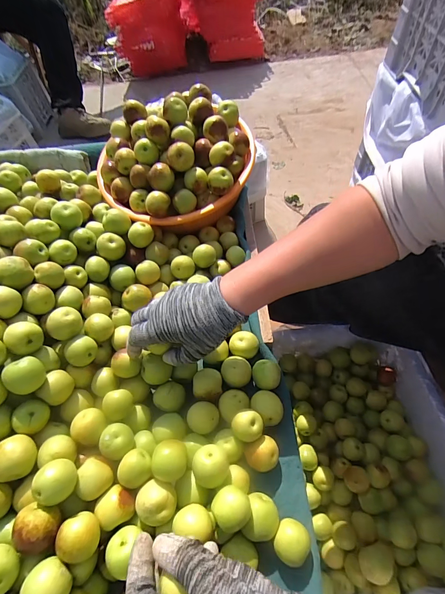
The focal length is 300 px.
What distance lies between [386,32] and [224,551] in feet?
8.730

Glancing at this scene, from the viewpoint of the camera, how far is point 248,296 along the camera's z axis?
31.4 cm

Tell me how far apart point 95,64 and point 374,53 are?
1714 mm

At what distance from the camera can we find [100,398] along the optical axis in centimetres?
37.2

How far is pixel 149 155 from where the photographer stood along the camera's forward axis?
1.515 feet

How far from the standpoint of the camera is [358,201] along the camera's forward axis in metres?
0.313

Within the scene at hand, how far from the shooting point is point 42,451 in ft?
1.003

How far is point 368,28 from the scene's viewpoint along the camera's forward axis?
1916mm

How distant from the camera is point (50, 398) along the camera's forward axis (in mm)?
330

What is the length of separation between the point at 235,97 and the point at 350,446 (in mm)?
1853

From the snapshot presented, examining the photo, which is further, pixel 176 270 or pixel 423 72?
pixel 423 72

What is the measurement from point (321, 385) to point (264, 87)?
171.6 cm

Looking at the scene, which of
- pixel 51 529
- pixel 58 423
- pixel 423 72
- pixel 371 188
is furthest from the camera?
pixel 423 72

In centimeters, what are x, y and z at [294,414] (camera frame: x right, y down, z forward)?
(13.5, 21.9, 56.7)

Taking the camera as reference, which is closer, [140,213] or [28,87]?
[140,213]

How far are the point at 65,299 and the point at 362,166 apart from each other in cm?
75.0

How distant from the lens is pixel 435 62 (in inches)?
18.87

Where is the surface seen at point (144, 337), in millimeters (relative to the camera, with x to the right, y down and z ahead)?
(-83, 43, 323)

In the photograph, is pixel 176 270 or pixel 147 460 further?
pixel 176 270

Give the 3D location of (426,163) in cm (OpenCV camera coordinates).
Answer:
(17.4, -11.4, 26.0)

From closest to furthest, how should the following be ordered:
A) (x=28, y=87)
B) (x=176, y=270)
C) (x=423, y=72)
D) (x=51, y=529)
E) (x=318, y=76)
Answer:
(x=51, y=529) → (x=176, y=270) → (x=423, y=72) → (x=28, y=87) → (x=318, y=76)

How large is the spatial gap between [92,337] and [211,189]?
0.906 feet

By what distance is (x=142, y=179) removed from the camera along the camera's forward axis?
0.469 meters
